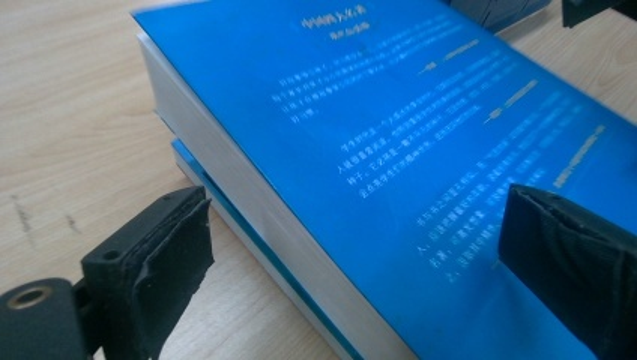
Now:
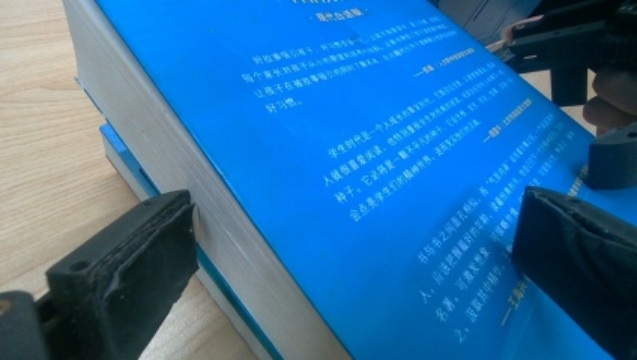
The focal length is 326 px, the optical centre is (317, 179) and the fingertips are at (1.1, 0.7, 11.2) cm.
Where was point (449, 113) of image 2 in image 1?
[450, 102]
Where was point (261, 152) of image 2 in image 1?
[288, 150]
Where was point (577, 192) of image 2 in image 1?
[579, 162]
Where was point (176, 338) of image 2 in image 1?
[241, 303]
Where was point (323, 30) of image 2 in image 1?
[335, 48]
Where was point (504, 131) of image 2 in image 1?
[505, 112]
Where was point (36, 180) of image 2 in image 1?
[130, 187]
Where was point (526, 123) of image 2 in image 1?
[530, 103]
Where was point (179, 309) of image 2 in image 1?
[240, 283]
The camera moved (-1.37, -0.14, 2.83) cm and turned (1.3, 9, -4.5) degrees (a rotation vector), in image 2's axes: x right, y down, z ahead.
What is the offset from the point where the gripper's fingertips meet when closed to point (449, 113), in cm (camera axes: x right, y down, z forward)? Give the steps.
Match in image 1: (450, 102)
Lens distortion: small
Without the rotation = (450, 102) rotated by (-1.3, -9, 4.5) degrees = (398, 122)
Parallax in x = 398 - 449 = -51 px
Pixels from centre = 398 - 317 = 81 px
Depth = (focal length · move right - pixels from centre · move ahead) / parallax = (326 · (-1.37) - 81 · 2.83) / (-51) = (-446.62 - 229.23) / (-51) = -675.85 / (-51) = 13.3 cm
Right of the camera = (x - centre x) · depth / focal length = (449 - 317) · 13.3 / 326 = 5.4 cm
Down from the camera = (y - centre y) · depth / focal length = (113 - 179) · 13.3 / 326 = -2.7 cm
From the fingertips = (right, down, depth) - fingertips = (5.4, -2.7, 13.3) - (1.1, 0.7, 11.2) = (4.3, -3.4, 2.1) cm
Between the fingers? no
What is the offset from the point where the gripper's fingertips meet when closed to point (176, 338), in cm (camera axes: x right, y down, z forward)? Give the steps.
Match in image 1: (241, 303)
Lens distortion: small
Without the rotation = (241, 303) rotated by (-1.3, -9, 4.5) degrees = (173, 310)
Parallax in y = 310 - 338 = -28 px
Pixels from centre = 310 - 179 = 131 px
Depth = (focal length · move down - pixels from centre · move ahead) / parallax = (326 · (-0.14) - 131 · 2.83) / (-28) = (-45.64 - 370.73) / (-28) = -416.37 / (-28) = 14.9 cm
Right of the camera = (x - centre x) · depth / focal length = (176 - 317) · 14.9 / 326 = -6.4 cm
Down from the camera = (y - centre y) · depth / focal length = (338 - 179) · 14.9 / 326 = 7.3 cm
From the fingertips = (right, down, depth) - fingertips = (-6.4, 7.3, 14.9) - (1.1, 0.7, 11.2) = (-7.5, 6.6, 3.7) cm
Between the fingers? no
